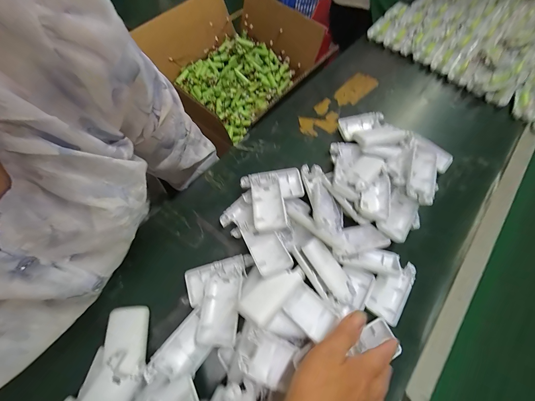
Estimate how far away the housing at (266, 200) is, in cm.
37.2
